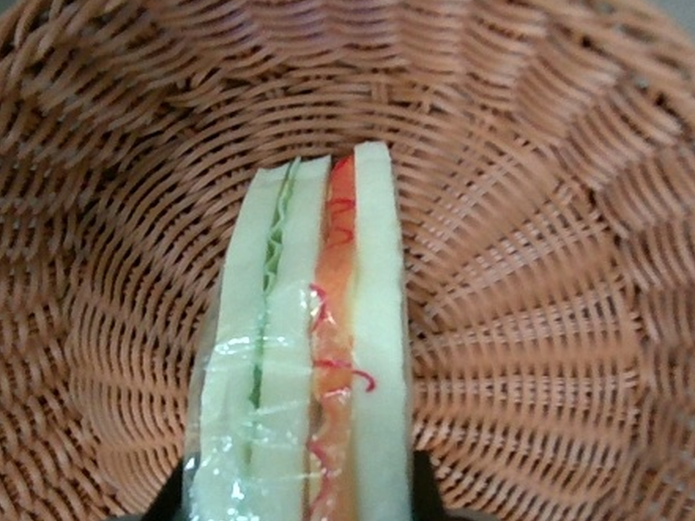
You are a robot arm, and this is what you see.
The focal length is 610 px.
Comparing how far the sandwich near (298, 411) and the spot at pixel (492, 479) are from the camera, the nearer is the sandwich near (298, 411).
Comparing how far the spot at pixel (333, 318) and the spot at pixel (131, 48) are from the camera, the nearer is the spot at pixel (333, 318).
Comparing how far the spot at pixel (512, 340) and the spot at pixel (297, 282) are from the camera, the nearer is the spot at pixel (297, 282).
